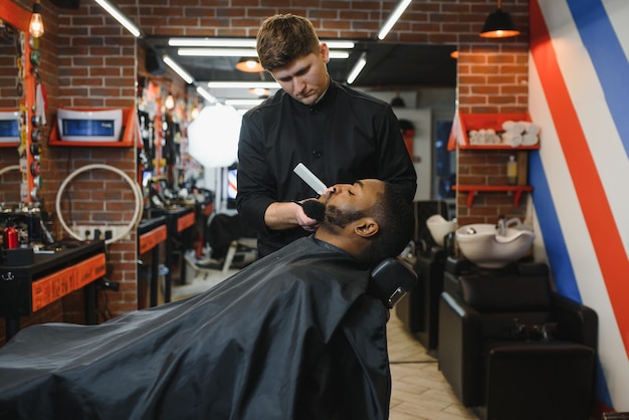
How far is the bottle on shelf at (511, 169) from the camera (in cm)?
425.0
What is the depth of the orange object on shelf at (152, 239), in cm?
482.2
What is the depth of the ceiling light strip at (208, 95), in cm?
777.5
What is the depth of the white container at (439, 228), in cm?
450.0
